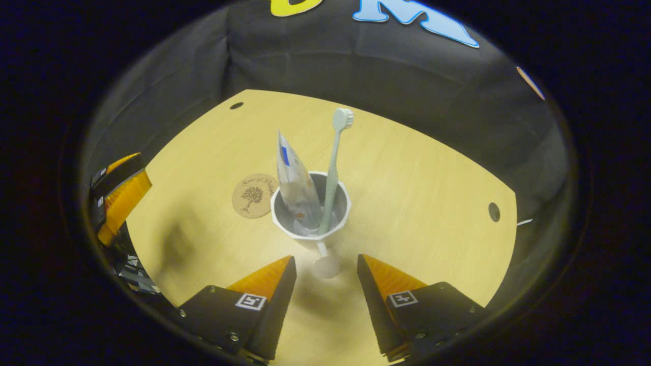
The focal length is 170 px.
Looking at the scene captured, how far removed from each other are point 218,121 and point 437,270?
68.4 centimetres

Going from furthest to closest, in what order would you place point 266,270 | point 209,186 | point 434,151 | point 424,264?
point 434,151
point 209,186
point 424,264
point 266,270

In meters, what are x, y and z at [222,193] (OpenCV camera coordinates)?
(-0.197, 0.013, 0.263)

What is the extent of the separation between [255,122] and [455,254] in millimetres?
555

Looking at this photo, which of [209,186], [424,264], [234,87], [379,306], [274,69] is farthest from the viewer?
[234,87]

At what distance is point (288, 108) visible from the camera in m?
0.410

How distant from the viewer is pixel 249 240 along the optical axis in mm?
219

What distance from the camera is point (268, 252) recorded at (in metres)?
0.209

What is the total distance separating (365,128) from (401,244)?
29.8 cm

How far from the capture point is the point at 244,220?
0.777 feet

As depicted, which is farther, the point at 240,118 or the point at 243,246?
the point at 240,118

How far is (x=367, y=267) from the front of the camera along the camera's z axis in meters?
0.121

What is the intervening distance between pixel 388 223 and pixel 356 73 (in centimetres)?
50.7

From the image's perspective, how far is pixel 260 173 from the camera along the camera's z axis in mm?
284

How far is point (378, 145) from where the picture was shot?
327 mm

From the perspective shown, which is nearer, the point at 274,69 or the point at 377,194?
the point at 377,194

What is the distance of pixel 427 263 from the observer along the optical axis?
19.0 cm

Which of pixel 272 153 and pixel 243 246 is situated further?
pixel 272 153

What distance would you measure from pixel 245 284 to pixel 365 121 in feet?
1.408

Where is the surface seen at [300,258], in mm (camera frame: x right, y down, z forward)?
(-37, 114, 207)

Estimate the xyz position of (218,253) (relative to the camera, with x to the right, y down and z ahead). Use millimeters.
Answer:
(-176, 123, 204)

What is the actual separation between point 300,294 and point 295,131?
356 millimetres

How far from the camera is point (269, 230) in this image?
0.230 meters
